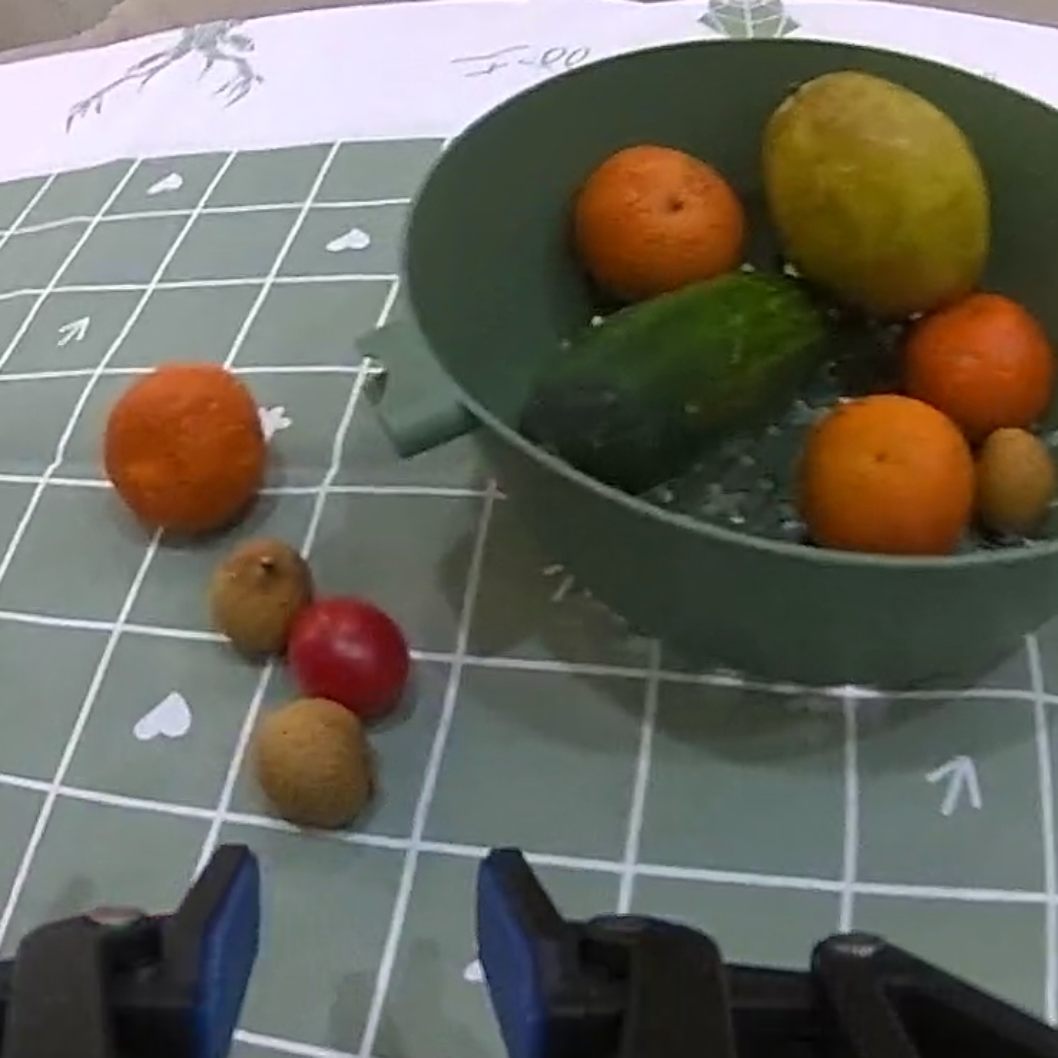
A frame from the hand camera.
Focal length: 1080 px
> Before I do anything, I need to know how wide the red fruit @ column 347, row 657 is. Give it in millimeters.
Close to 29 mm.
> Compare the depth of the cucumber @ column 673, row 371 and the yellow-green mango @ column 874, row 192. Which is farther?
The yellow-green mango is the farther one.
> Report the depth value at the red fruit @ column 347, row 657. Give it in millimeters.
Maybe 243 mm.
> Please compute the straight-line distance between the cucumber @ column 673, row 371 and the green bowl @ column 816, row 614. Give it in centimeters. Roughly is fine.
approx 5 cm
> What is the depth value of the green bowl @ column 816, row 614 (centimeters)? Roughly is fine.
Estimated at 18 cm.
